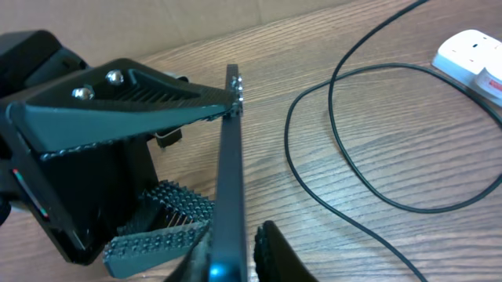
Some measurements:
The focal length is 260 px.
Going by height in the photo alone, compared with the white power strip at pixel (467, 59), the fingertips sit lower.
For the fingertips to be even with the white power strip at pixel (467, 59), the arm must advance 24.6 cm.
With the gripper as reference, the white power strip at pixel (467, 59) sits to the right.
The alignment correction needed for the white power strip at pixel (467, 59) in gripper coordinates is 26.1 cm right and 3.4 cm up.
